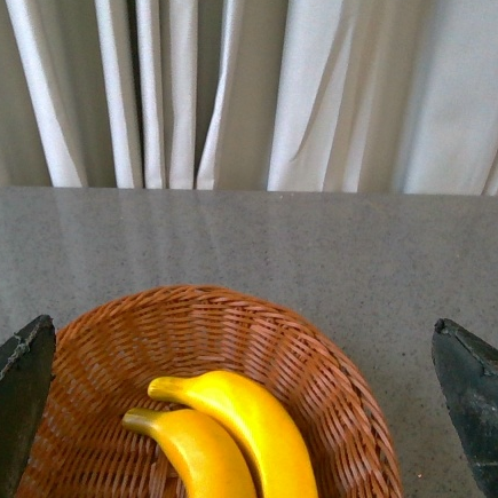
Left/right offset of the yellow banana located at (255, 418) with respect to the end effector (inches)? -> right: 0.9 in
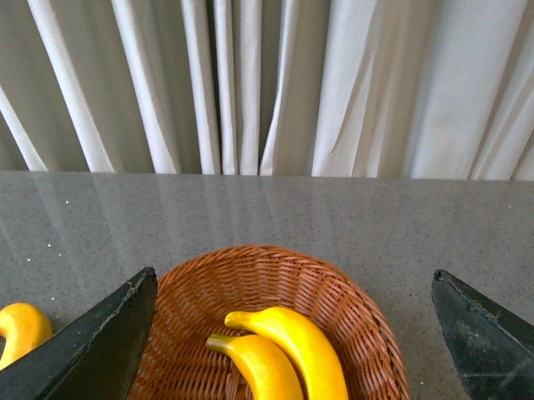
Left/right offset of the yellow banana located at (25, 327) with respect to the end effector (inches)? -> left: 9.5 in
